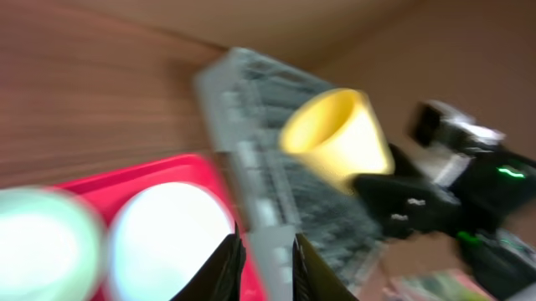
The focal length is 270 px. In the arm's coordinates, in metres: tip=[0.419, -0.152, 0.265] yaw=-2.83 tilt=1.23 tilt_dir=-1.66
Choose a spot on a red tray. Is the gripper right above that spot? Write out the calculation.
Red tray: at (106, 189)
Spot straight below the gripper: (44, 298)
Gap right in the picture ≈ 0.017 m
Gap up in the picture ≈ 0.117 m
Picture right, in the arm's axes = (cos(yaw), sin(yaw)) = (cos(-2.83), sin(-2.83)) = (-0.952, -0.307)
Picture up, in the arm's axes = (-sin(yaw), cos(yaw)) = (0.307, -0.952)
Move = gap right × picture right + gap up × picture up = 0.017 × (-0.952, -0.307) + 0.117 × (0.307, -0.952) = (0.020, -0.117) m
New position = tip + move = (0.419, -0.152) + (0.020, -0.117) = (0.439, -0.269) m
Distance to move = √(0.020² + (-0.117)²) = 0.119 m
Lined up (within 0.02 m)? 0.119 ≥ 0.02, so no
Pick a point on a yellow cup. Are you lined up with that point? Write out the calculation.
Yellow cup: at (339, 155)
Spot straight below the gripper: (44, 298)
Gap right in the picture ≈ 0.097 m
Gap up in the picture ≈ 0.093 m
Picture right, in the arm's axes = (cos(yaw), sin(yaw)) = (cos(-2.83), sin(-2.83)) = (-0.952, -0.307)
Picture up, in the arm's axes = (-sin(yaw), cos(yaw)) = (0.307, -0.952)
Move = gap right × picture right + gap up × picture up = 0.097 × (-0.952, -0.307) + 0.093 × (0.307, -0.952) = (-0.064, -0.118) m
New position = tip + move = (0.419, -0.152) + (-0.064, -0.118) = (0.355, -0.270) m
Distance to move = √((-0.064)² + (-0.118)²) = 0.134 m
Lined up (within 0.02 m)? 0.134 ≥ 0.02, so no
